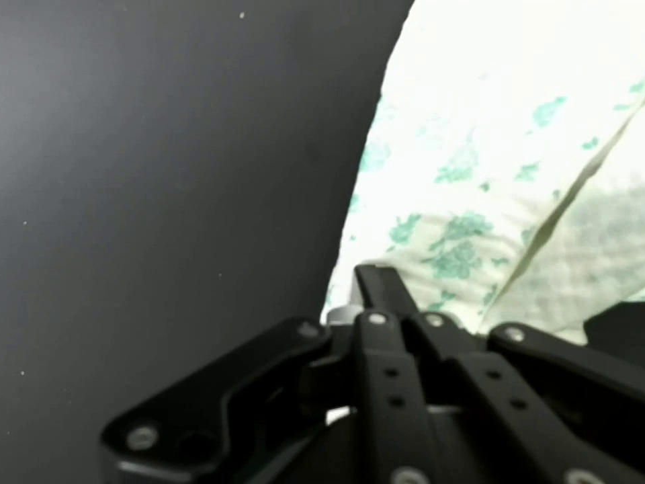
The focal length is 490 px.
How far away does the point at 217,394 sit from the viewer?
0.095 meters

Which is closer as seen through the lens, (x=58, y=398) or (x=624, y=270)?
(x=624, y=270)

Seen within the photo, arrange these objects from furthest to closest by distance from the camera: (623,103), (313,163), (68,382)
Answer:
1. (68,382)
2. (313,163)
3. (623,103)

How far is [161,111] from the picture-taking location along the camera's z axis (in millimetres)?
176

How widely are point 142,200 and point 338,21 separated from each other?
0.321ft

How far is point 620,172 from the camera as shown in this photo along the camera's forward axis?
16.0 cm

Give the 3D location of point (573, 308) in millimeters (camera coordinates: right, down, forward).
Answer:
(86, 23, 177)

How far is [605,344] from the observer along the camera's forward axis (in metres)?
0.224

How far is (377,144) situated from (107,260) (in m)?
0.118

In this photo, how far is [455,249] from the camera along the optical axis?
16.6 cm

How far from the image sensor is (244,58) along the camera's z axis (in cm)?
17.0

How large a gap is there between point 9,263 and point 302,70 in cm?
14.2

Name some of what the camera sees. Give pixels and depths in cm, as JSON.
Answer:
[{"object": "green-flowered white cloth", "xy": [494, 161], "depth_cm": 16.0}]

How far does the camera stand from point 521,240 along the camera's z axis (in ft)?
0.548

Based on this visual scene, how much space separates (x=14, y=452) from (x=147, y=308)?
0.114 metres

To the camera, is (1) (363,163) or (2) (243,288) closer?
(1) (363,163)

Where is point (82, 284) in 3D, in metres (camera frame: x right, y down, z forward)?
(-0.101, 0.018, 0.201)

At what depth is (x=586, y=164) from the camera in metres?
0.161
